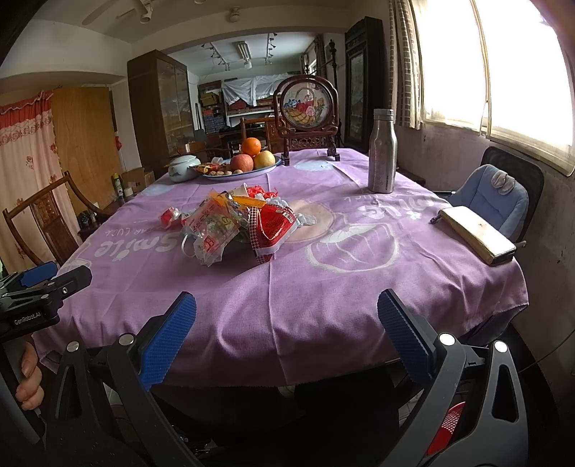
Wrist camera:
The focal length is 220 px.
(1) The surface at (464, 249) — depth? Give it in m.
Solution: 0.272 m.
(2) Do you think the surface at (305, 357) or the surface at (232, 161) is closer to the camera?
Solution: The surface at (305, 357).
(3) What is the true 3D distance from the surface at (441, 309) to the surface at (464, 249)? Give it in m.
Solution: 0.134 m.
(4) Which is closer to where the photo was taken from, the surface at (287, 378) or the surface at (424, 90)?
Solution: The surface at (287, 378).
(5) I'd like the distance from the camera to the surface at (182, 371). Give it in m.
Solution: 0.186 m.
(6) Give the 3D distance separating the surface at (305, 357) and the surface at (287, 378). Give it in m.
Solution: 0.041 m.
